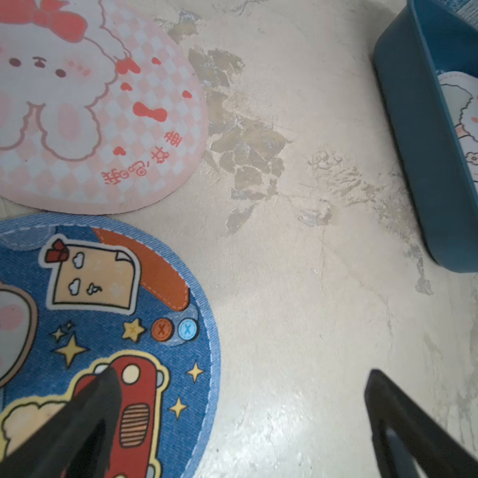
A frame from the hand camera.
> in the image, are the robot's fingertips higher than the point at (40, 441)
yes
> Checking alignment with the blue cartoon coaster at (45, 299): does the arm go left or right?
left
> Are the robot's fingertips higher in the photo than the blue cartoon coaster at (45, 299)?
no
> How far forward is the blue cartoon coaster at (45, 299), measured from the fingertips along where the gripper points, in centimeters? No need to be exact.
5 cm
